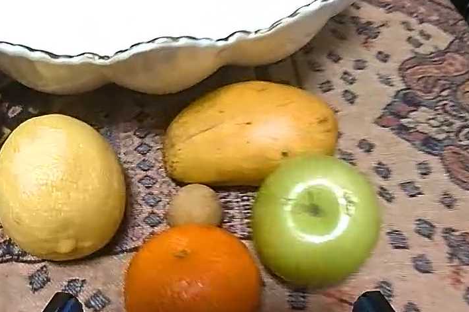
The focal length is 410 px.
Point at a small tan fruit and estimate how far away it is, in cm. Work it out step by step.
Pixel: (195, 207)
Endpoints: (168, 205), (221, 205)
Span in pixels = 221 − 168 = 53 px
Real span ≈ 2.1 cm
Distance from the camera = focal length × real span / span in pixels = 410 × 2.1 / 53 = 16.2 cm
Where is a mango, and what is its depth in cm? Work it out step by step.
Pixel: (251, 142)
Endpoints: (164, 133), (338, 133)
Span in pixels = 338 − 164 = 174 px
Real span ≈ 7.5 cm
Distance from the camera = focal length × real span / span in pixels = 410 × 7.5 / 174 = 17.7 cm
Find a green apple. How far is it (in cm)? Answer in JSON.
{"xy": [315, 218], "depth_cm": 13.5}
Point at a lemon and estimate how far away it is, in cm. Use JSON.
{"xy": [59, 188], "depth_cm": 13.7}
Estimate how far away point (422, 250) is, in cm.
16.6
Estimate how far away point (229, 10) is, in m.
0.24
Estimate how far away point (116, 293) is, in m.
0.16
